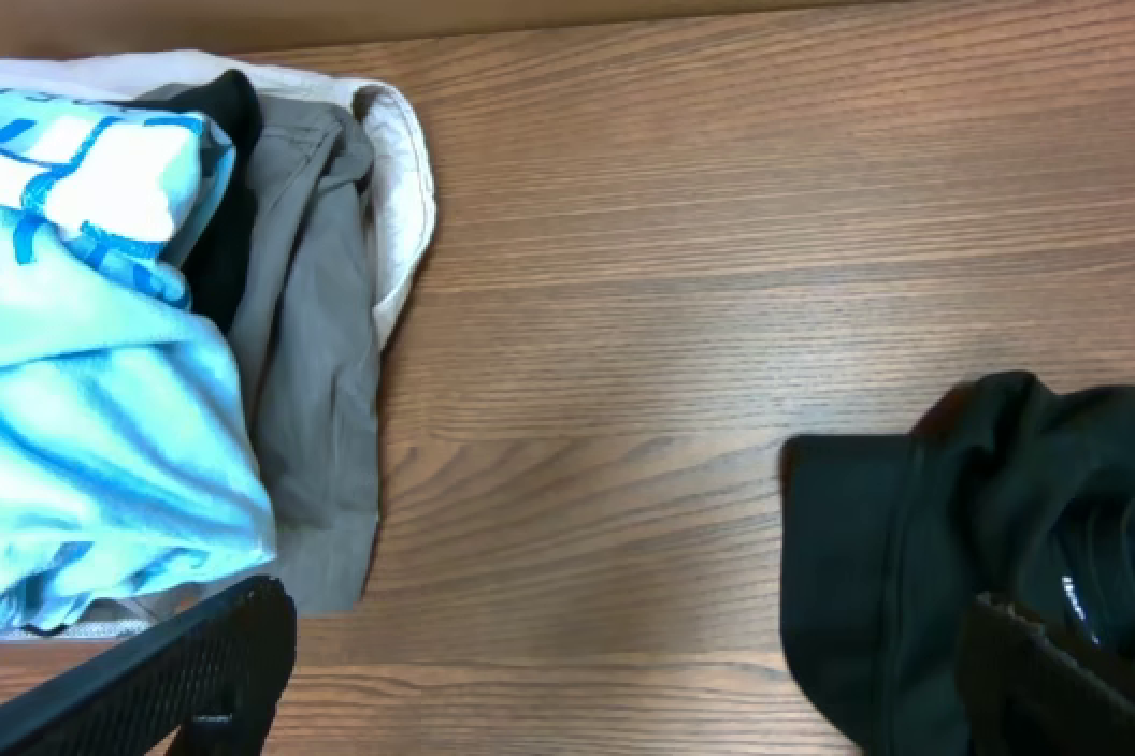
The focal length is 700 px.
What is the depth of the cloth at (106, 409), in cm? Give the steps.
True span ≈ 17.9 cm
Opposite edges: (106, 106), (106, 595)
Apparent span = 595 − 106 = 489 px
Distance = focal length × true span ÷ apparent span = 700 × 17.9 ÷ 489 = 25.6 cm
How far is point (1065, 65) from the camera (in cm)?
41.0
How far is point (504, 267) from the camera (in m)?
0.416
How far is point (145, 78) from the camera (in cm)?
37.3
